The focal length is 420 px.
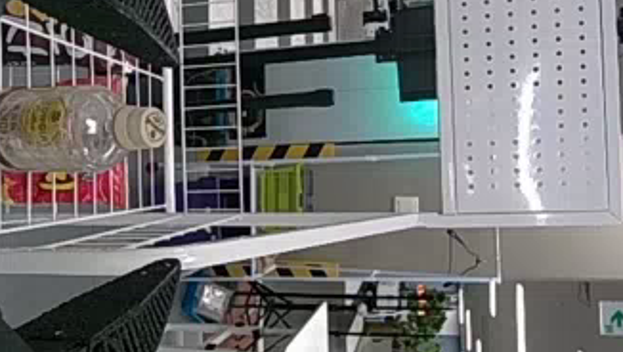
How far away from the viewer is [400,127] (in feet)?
6.89

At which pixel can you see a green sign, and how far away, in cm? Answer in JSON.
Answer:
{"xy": [618, 318], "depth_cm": 253.6}

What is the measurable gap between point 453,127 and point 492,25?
0.399 feet

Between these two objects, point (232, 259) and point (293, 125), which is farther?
point (293, 125)

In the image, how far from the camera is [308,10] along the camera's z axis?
479.1 centimetres

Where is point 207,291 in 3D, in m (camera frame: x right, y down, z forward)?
(-0.537, 0.599, 2.218)

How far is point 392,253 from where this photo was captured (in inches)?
82.03

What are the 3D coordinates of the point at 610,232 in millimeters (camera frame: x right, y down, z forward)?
(1398, 265, 1843)

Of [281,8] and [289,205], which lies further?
[281,8]

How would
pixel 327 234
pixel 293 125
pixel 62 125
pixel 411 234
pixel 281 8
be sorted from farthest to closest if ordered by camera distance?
pixel 281 8 > pixel 293 125 > pixel 411 234 > pixel 327 234 > pixel 62 125

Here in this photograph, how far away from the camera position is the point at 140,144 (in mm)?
296

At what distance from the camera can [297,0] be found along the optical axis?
14.215 feet

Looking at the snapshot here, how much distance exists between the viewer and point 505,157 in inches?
17.61

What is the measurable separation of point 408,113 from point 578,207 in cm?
170.3

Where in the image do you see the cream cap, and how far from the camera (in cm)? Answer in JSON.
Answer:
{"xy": [140, 127], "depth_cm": 28.9}

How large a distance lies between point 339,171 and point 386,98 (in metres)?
0.45

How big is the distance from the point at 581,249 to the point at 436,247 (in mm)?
674

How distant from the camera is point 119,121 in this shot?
29.2 centimetres

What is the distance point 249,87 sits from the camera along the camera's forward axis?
2249mm
